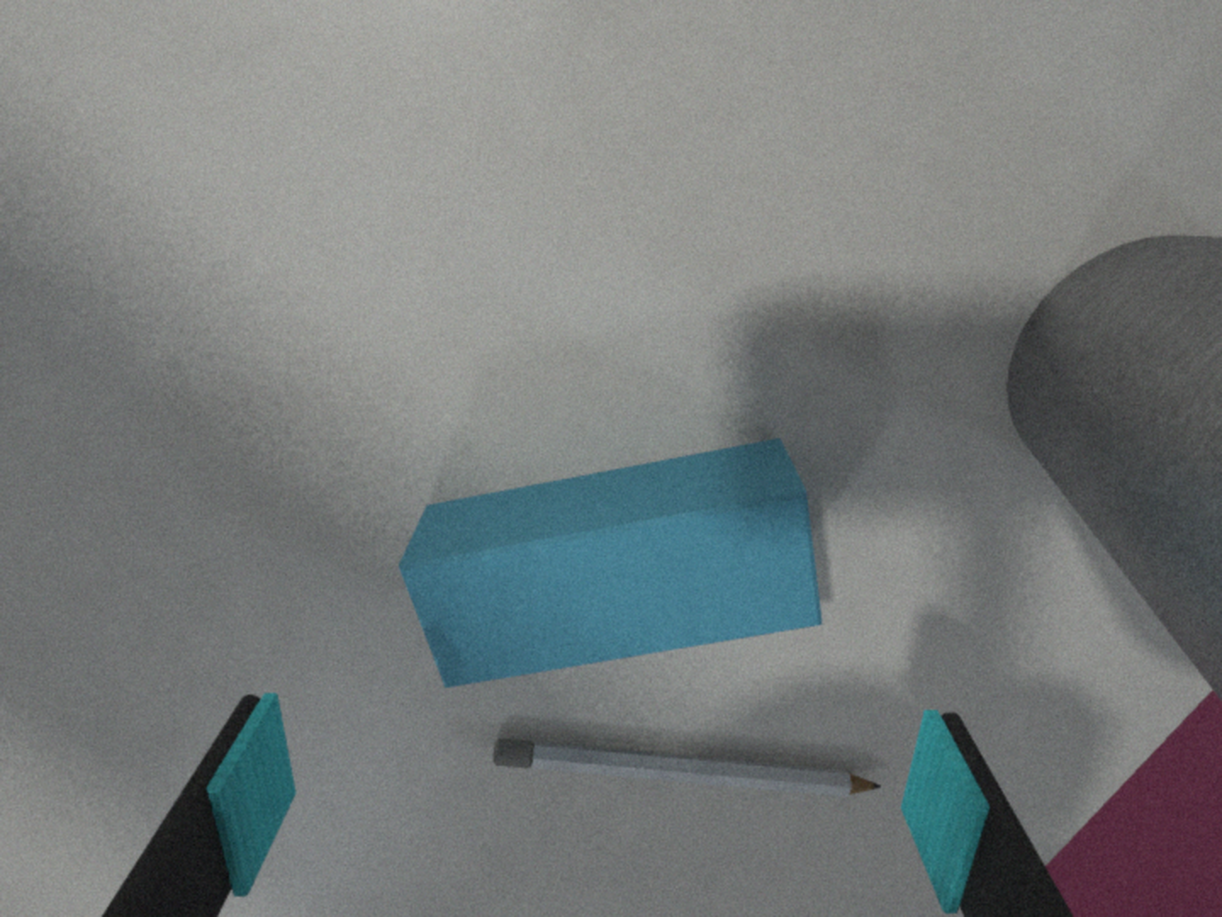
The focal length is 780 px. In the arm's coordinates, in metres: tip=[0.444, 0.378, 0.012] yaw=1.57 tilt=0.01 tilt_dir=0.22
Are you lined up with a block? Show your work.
Block: pixel (615, 564)
Where the gripper would land: (604, 577)
Error right in the picture: about 0.002 m
Error up in the picture: about 0.003 m
Picture right, in the arm's axes = (cos(yaw), sin(yaw)) = (cos(1.57), sin(1.57)) = (0.001, 1.000)
Picture up, in the arm's axes = (-sin(yaw), cos(yaw)) = (-1.000, 0.001)
Move = error right * picture right + error up * picture up = 0.002 * (0.001, 1.000) + 0.003 * (-1.000, 0.001) = (-0.003, 0.002) m
Target = tip + move = (0.444, 0.378) + (-0.003, 0.002) = (0.441, 0.380) m
Distance to move = sqrt((-0.003)^2 + 0.002^2) = 0.004 m
Lined up (within 0.02 m)? 0.004 < 0.02, so yes
